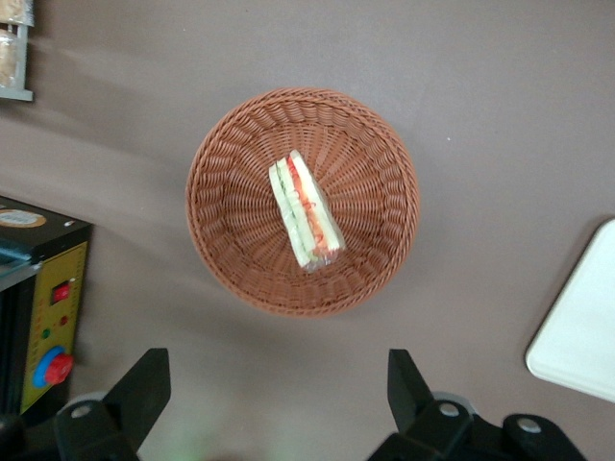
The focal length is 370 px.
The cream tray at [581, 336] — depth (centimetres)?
55.3 cm.
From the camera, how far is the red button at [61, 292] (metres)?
0.505 m.
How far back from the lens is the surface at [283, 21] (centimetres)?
46.0 cm.
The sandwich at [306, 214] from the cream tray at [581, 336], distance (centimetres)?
46.4 cm.
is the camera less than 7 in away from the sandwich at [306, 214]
No.
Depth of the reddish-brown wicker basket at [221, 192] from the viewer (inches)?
20.0 in.
